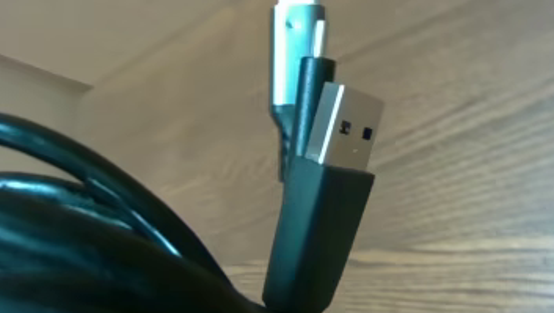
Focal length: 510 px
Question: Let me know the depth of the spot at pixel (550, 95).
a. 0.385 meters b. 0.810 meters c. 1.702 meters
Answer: a. 0.385 meters

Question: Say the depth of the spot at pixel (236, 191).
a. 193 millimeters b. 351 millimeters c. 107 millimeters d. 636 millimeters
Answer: d. 636 millimeters

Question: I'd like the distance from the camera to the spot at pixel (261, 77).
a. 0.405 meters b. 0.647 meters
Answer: b. 0.647 meters

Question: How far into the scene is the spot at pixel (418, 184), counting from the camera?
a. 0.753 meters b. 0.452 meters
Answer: b. 0.452 meters

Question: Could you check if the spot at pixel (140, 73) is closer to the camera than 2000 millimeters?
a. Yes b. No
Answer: a. Yes

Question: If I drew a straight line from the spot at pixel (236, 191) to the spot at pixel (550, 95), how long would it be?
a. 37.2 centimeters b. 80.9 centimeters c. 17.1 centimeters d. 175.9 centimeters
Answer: a. 37.2 centimeters

